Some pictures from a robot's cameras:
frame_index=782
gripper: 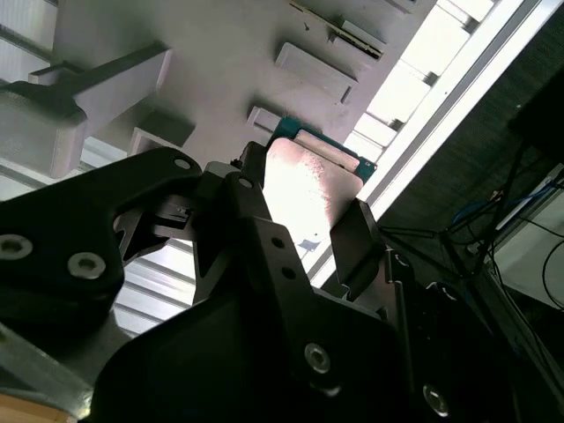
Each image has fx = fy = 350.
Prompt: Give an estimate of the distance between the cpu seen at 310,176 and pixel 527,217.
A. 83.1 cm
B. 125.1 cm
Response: B

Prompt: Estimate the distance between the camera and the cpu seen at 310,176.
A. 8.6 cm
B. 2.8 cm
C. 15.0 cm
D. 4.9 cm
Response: C

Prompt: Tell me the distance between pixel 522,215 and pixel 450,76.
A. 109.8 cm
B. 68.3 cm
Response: A

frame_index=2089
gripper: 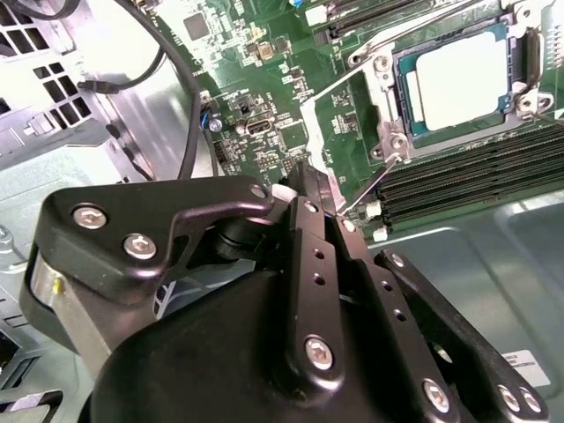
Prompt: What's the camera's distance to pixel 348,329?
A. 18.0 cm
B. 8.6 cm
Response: B

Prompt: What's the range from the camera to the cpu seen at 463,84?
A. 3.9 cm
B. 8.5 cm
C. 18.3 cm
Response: C

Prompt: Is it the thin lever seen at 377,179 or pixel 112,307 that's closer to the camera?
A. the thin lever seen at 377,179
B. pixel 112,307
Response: B

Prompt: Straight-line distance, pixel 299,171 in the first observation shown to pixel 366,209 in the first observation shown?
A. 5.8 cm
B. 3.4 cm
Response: B

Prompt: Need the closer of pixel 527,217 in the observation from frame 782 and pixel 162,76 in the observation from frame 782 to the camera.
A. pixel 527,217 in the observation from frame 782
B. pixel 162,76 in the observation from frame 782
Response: B

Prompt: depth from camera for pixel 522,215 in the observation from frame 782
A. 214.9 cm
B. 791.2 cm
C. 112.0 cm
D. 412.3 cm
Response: C

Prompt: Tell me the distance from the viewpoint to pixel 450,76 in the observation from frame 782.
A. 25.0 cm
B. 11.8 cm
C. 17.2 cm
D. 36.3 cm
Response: A

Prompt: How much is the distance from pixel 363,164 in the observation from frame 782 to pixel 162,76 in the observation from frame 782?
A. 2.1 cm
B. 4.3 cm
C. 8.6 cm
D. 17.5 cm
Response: D

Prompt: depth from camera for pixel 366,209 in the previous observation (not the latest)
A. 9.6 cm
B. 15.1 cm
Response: B

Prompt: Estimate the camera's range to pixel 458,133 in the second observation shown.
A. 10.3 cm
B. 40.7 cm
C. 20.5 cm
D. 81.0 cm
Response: C

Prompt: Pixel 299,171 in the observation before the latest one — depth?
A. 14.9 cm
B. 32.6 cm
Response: A

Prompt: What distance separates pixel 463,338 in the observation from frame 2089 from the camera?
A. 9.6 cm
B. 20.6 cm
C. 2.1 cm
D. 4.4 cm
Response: A

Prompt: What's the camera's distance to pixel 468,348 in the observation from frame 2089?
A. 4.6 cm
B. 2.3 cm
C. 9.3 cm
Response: C

